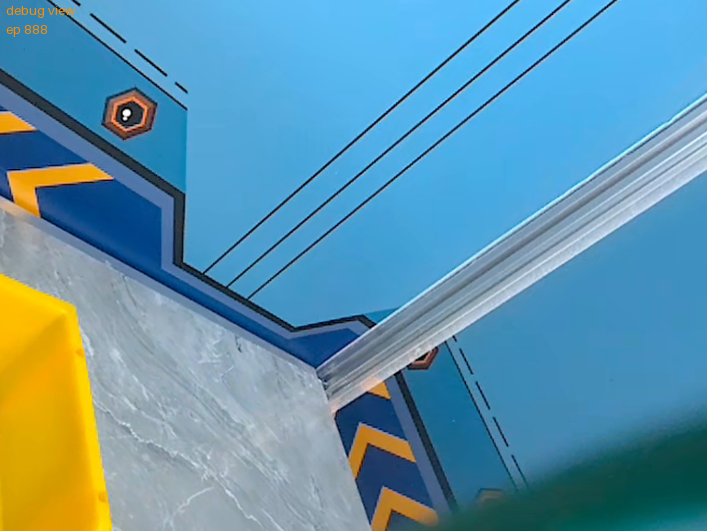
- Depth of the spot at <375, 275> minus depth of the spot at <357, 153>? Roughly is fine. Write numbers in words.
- six inches
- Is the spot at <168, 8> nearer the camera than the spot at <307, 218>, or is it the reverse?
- the spot at <168, 8>
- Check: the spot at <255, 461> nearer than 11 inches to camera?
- no
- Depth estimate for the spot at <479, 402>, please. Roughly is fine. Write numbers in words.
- thirty-four inches
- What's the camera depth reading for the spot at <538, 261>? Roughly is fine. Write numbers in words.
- thirty-four inches
